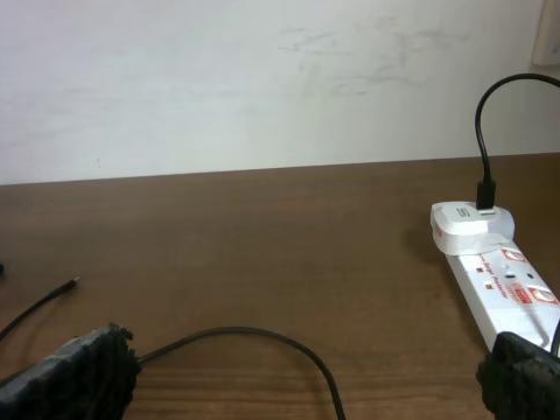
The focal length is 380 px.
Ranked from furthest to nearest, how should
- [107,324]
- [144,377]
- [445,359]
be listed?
[107,324]
[144,377]
[445,359]

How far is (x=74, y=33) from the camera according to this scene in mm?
555

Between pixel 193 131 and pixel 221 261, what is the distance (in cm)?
27.5

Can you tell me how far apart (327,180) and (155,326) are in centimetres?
32.8

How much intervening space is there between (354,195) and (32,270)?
1.312 feet

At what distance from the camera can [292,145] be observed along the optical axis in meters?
0.62

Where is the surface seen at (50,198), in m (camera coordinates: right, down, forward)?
(-0.356, -0.017, 0.619)

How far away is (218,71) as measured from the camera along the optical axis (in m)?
0.57

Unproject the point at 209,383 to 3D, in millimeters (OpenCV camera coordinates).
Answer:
(-52, 130, 288)

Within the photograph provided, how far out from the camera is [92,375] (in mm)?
82

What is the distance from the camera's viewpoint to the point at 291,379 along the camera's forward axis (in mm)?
281

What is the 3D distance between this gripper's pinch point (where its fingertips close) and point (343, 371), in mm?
210

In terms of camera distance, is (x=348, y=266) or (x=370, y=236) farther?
(x=370, y=236)

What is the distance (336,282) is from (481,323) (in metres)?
0.13

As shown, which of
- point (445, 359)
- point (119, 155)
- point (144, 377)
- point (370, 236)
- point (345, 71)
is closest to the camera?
point (445, 359)

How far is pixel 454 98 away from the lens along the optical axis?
0.56m

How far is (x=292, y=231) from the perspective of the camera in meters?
0.46

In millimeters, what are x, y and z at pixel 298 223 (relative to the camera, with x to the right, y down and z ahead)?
(24, 17, 476)

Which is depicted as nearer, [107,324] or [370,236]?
[107,324]

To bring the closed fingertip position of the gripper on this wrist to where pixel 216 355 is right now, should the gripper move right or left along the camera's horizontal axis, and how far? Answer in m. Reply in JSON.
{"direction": "left", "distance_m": 0.058}

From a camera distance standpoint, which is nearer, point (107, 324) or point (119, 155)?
point (107, 324)

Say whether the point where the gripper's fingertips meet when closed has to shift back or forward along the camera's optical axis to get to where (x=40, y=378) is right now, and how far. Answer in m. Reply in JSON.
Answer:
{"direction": "back", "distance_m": 0.024}

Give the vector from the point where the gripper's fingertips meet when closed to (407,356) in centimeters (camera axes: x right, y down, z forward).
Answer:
(9.1, 7.9, 19.0)

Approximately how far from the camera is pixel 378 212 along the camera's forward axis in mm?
475

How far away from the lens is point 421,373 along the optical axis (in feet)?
0.89

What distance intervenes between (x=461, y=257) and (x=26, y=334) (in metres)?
0.40

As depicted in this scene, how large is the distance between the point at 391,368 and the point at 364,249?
0.508ft
